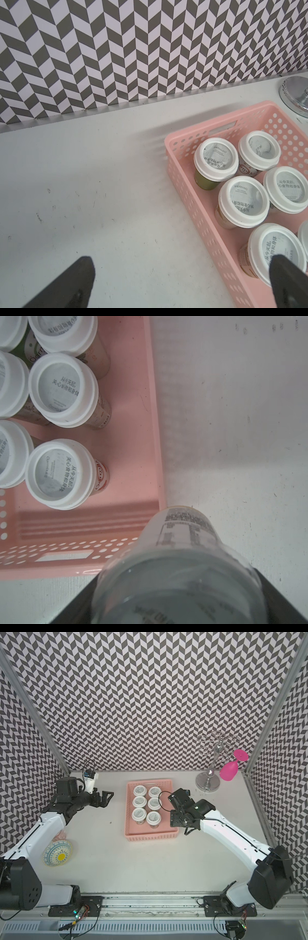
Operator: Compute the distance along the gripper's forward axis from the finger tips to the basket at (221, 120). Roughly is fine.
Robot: 26cm.
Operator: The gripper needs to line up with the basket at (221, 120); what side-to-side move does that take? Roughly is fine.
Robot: My estimate is 9cm right.
